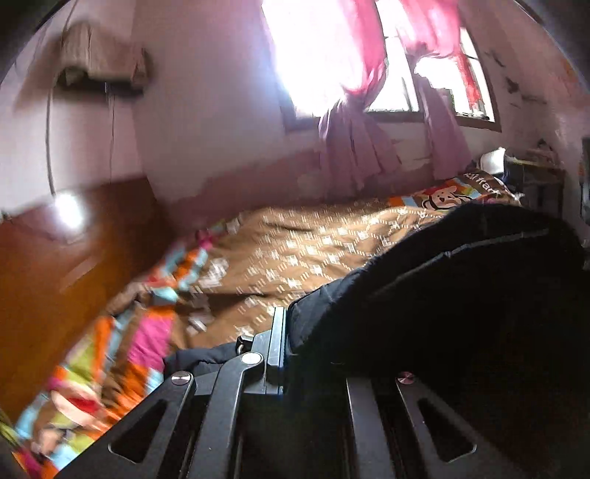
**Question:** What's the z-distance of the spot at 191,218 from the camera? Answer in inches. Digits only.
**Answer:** 53

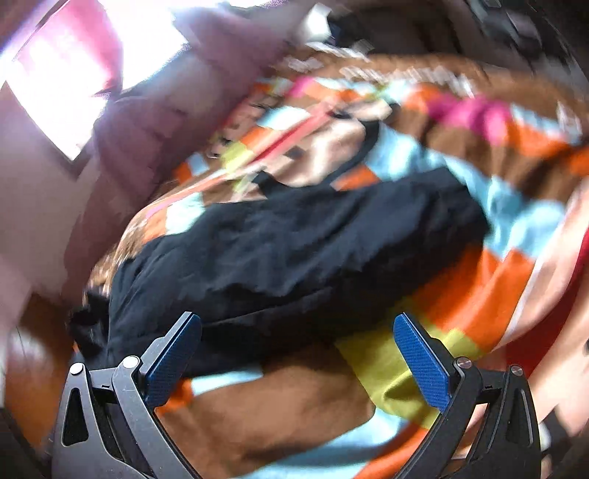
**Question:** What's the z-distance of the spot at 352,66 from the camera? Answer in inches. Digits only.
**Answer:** 23

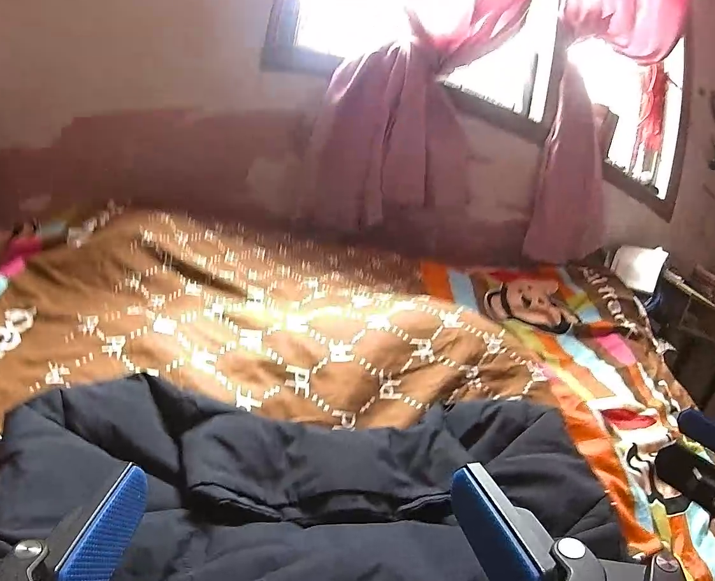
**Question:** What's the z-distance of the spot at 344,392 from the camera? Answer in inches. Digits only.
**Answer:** 16

